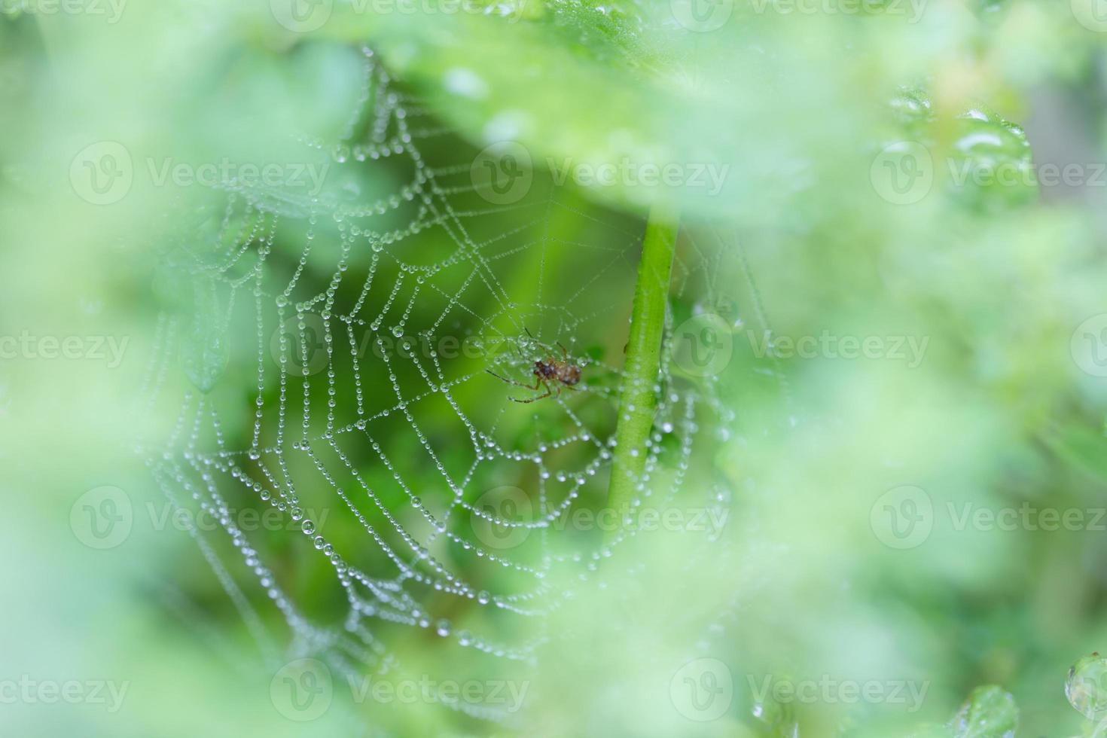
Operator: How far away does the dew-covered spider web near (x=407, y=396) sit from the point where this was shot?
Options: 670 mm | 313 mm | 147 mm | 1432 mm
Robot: 147 mm
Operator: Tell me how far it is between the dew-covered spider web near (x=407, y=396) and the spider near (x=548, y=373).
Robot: 17 mm
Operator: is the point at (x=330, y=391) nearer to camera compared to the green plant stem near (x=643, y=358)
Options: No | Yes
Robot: No
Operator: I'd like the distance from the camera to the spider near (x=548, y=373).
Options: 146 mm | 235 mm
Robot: 146 mm
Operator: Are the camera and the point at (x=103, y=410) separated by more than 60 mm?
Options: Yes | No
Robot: Yes
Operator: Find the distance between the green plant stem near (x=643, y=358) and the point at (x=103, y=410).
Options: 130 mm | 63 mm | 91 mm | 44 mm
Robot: 63 mm
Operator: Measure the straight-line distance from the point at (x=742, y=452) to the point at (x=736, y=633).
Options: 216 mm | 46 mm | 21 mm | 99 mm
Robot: 21 mm
